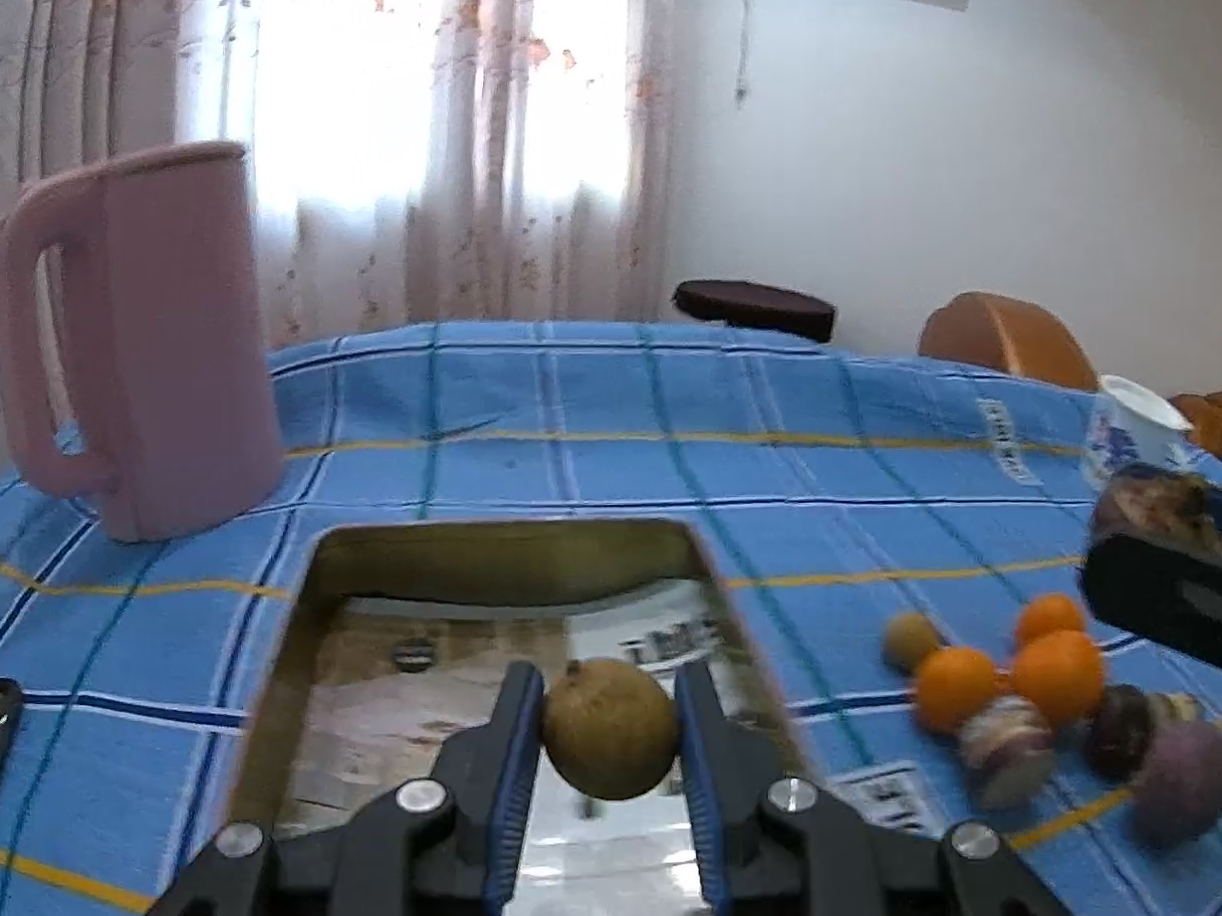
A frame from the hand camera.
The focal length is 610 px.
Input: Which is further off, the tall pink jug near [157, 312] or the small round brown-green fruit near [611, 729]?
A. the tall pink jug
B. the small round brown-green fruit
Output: A.
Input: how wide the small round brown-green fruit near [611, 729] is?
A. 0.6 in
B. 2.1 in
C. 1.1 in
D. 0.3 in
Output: C.
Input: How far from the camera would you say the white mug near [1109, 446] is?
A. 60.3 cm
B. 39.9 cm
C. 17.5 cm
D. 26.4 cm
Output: B.
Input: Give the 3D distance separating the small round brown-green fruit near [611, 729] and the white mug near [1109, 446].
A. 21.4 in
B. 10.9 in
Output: A.
